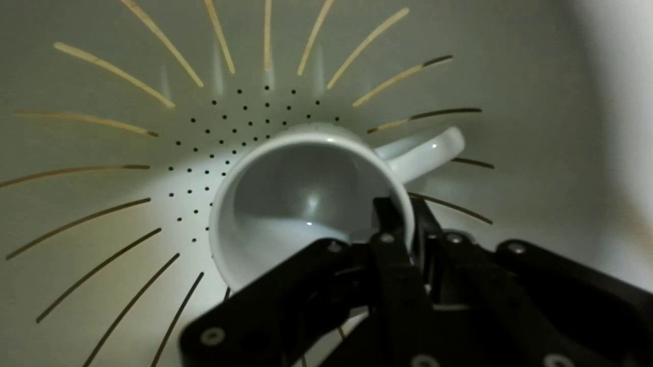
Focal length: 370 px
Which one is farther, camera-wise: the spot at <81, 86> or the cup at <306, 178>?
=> the cup at <306, 178>
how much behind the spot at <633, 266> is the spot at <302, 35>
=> about 0.063 m
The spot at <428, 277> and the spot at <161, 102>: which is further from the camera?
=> the spot at <161, 102>
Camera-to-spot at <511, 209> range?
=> about 0.181 m
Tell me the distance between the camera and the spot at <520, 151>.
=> about 0.167 m
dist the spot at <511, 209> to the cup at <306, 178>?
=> about 0.111 m
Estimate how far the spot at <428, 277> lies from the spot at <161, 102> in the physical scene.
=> about 0.168 m
